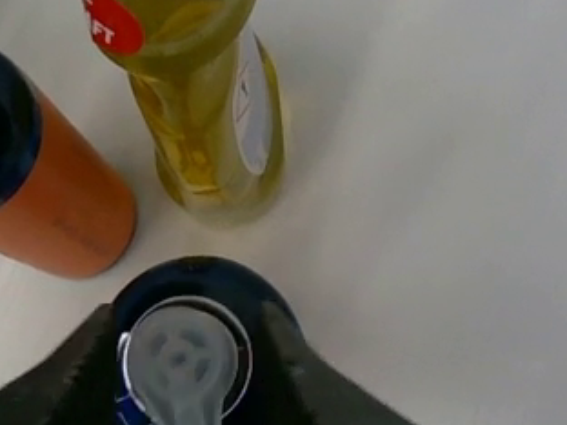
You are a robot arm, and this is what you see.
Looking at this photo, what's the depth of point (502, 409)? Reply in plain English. Close to 30.4 cm.
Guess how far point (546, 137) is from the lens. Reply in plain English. It's 32.9 cm away.
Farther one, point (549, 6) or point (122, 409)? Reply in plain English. Point (549, 6) is more distant.
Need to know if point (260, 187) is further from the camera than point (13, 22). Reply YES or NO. NO
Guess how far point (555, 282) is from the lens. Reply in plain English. Roughly 31.5 cm.
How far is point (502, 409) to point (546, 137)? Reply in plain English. They're about 12.0 cm apart.
